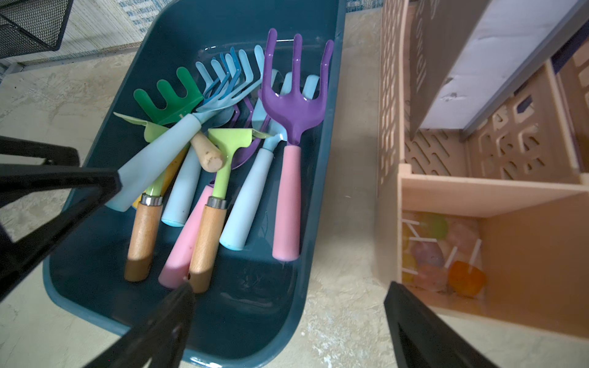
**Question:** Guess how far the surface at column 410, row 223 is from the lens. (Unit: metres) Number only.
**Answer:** 0.182

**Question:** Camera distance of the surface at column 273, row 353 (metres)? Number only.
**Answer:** 0.127

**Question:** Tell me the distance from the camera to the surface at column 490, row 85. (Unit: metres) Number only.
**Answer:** 0.152

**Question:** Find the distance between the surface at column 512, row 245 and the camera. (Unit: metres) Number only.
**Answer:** 0.139

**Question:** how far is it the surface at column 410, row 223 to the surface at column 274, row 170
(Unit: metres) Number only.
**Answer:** 0.147

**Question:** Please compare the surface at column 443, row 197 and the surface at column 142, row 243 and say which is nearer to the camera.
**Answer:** surface at column 443, row 197

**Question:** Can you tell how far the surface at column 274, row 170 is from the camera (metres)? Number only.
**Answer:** 0.243

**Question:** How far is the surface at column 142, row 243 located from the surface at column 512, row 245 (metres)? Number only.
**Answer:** 0.318

